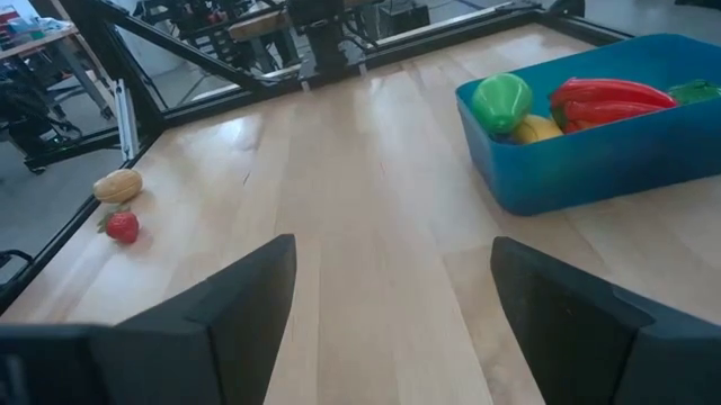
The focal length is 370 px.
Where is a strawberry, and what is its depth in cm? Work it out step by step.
Position in the image: (118, 224)
Edge pixels: (106, 217), (138, 232)
Size in pixels = sqrt((138 - 106)^2 + (232 - 217)^2) = 35 px
Actual size: about 3.6 cm
Depth = focal length * actual size / size in pixels = 370 * 3.6 / 35 = 38.1 cm
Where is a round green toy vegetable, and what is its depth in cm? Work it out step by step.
Position in the image: (501, 95)
Edge pixels: (481, 82), (520, 121)
Size in pixels = sqrt((520 - 481)^2 + (121 - 82)^2) = 55 px
Actual size: about 4.8 cm
Depth = focal length * actual size / size in pixels = 370 * 4.8 / 55 = 32.3 cm
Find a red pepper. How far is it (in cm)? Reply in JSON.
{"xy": [579, 89], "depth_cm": 28.2}
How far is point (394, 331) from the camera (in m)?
0.227
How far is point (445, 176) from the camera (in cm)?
35.0
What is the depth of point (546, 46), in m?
0.530
